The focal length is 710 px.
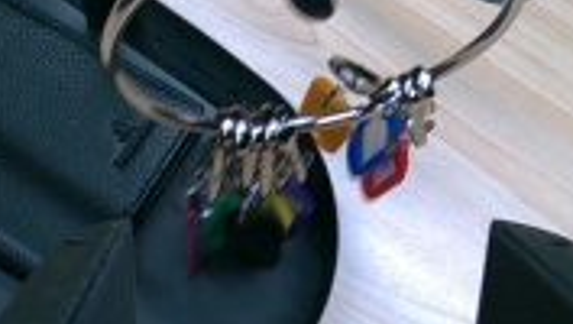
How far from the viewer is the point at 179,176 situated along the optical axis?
0.291m

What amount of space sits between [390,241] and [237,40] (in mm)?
110

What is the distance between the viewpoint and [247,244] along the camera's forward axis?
10.76 inches

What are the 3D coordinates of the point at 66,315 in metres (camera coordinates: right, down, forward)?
(-0.024, 0.017, 0.075)

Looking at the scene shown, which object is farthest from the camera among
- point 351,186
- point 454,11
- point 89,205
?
point 454,11

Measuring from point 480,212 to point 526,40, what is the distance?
86mm

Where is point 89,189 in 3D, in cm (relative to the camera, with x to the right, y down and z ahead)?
(-7.6, 1.1, 26.8)

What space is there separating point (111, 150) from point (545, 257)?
0.209 m

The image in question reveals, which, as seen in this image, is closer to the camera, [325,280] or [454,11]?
[325,280]

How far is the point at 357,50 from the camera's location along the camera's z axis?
32.4cm

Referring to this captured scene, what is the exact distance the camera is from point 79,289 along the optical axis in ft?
0.270

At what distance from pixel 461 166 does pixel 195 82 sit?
121mm

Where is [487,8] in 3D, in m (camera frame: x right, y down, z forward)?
(0.092, -0.070, 0.341)

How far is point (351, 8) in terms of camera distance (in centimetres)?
33.1

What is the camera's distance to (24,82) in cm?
27.8

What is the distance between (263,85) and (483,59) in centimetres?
11.3

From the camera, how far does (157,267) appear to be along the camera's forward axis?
0.913ft

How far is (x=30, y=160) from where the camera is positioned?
0.268m

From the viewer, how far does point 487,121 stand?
0.322 meters

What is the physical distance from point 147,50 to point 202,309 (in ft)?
0.373

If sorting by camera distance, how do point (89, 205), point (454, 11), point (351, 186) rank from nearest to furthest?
point (89, 205)
point (351, 186)
point (454, 11)

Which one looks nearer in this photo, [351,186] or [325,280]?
[325,280]

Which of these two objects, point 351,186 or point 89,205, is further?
point 351,186
